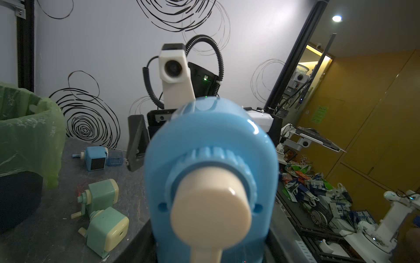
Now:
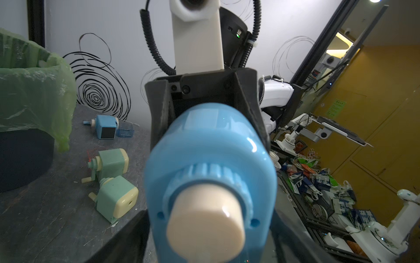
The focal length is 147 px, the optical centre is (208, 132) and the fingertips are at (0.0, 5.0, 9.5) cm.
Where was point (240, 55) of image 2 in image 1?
[211, 91]
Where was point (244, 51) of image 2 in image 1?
[214, 88]
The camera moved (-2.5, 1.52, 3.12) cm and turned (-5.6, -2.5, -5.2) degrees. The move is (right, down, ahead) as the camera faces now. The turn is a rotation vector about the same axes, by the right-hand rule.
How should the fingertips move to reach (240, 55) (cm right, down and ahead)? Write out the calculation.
Match in image 1: (211, 91)
Lens distortion: small, but non-square pixels can throw off triangulation
Depth by eye ≈ 20.8 cm
Right of the camera ≈ 4.5 cm
Down from the camera ≈ -10.2 cm
From the fingertips = (right, down, depth) - fingertips = (4.5, -10.2, 20.8) - (0.0, 5.0, 9.5) = (4.5, -15.2, 11.3) cm
Between the fingers? no
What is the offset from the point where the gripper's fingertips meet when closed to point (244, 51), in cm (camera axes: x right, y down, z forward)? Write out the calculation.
Match in image 1: (214, 88)
Lens distortion: small, but non-square pixels can throw off triangulation
Depth by eye ≈ 20.8 cm
Right of the camera ≈ 5.1 cm
Down from the camera ≈ -10.8 cm
From the fingertips = (right, down, depth) - fingertips = (5.1, -10.8, 20.8) - (0.0, 5.0, 9.5) = (5.1, -15.8, 11.3) cm
Between the fingers? no
